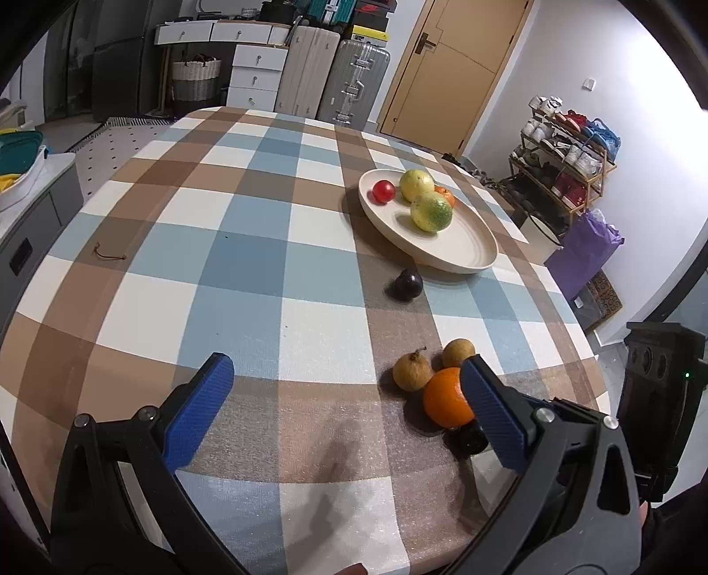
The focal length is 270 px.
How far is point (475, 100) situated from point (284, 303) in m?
3.229

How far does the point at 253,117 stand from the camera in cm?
54.6

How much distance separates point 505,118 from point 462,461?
3.164m

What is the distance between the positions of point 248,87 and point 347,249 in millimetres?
2089

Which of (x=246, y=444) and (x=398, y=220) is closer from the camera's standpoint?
(x=246, y=444)

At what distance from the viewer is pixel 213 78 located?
156.0 centimetres

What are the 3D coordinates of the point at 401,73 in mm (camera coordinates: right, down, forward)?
(552, -2054, 2137)

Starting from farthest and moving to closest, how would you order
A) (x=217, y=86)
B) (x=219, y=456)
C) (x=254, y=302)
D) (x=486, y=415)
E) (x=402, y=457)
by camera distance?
(x=217, y=86), (x=254, y=302), (x=402, y=457), (x=219, y=456), (x=486, y=415)

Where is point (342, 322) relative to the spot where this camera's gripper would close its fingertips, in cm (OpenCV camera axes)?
(-0.4, 0.6, 11.3)

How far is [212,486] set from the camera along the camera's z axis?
0.390ft

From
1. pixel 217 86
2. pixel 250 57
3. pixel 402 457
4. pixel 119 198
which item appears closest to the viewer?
pixel 402 457

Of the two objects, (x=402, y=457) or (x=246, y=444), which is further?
(x=402, y=457)

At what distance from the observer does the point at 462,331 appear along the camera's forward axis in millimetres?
282

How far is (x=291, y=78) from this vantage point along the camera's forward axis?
157.4cm

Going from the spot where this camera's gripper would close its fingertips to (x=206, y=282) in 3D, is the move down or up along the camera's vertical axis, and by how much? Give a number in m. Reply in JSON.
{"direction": "up", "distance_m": 0.030}

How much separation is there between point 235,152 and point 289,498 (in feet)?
1.549

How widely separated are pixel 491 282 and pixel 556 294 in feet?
0.713

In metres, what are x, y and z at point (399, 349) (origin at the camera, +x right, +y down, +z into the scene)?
(0.049, 0.066, 0.242)

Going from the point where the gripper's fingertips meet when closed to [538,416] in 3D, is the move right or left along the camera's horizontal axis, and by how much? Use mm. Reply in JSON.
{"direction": "right", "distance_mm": 59}

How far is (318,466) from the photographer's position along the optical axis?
0.152 metres

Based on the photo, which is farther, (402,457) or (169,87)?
(169,87)

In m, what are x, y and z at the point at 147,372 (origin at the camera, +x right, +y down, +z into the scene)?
(-0.147, 0.070, 0.152)

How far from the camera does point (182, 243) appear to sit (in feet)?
0.795

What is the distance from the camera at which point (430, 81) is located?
2186 millimetres

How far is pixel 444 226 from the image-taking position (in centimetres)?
36.5

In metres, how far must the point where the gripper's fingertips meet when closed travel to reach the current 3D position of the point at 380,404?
0.099

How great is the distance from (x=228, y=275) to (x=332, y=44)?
196.6 cm
